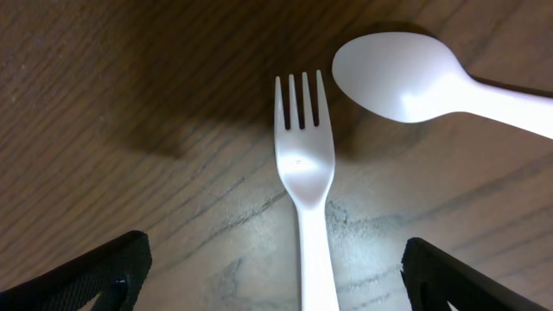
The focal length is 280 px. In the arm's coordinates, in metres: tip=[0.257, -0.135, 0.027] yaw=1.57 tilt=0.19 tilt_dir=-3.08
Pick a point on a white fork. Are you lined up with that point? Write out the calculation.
White fork: at (304, 168)
Going straight down, the gripper lands at: (275, 207)
Offset right in the picture ≈ 0.013 m
Offset up in the picture ≈ 0.020 m
Picture right, in the arm's axes = (cos(yaw), sin(yaw)) = (cos(1.57), sin(1.57)) = (0.001, 1.000)
Picture up, in the arm's axes = (-sin(yaw), cos(yaw)) = (-1.000, 0.001)
Move = offset right · picture right + offset up · picture up = 0.013 · (0.001, 1.000) + 0.020 · (-1.000, 0.001) = (-0.020, 0.013) m
Goal = tip + move = (0.257, -0.135) + (-0.020, 0.013) = (0.237, -0.122) m
Length of the move = √((-0.020)² + 0.013²) = 0.024 m
Lined up (within 0.02 m)? 0.024 ≥ 0.02, so no
